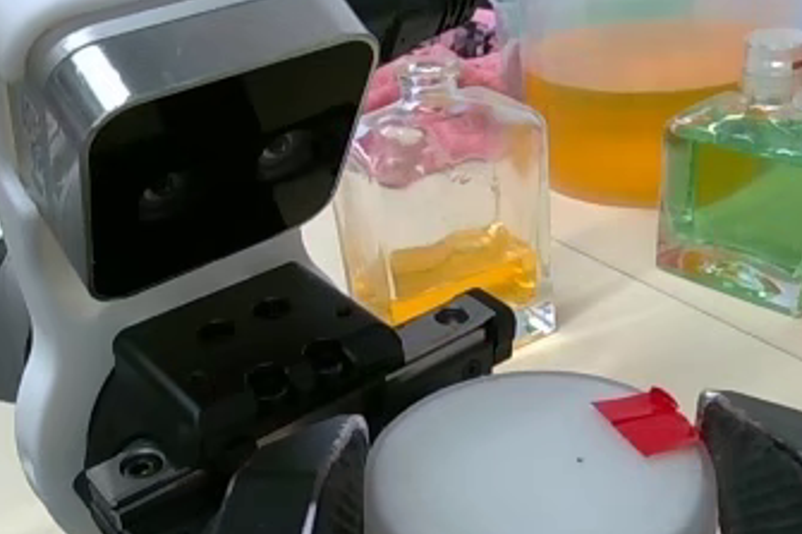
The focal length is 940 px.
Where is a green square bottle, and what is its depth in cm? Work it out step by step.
Position in the image: (767, 195)
Edges: (742, 298), (786, 29)
Apparent size = √((786 − 742)² + (298 − 29)²) = 273 px
Actual size ≈ 12.9 cm
Depth = focal length × actual size / apparent size = 940 × 12.9 / 273 = 44.4 cm
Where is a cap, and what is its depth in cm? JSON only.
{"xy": [539, 494], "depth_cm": 9.5}
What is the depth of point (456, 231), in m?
0.416
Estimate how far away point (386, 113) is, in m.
0.398
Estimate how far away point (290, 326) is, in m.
0.153
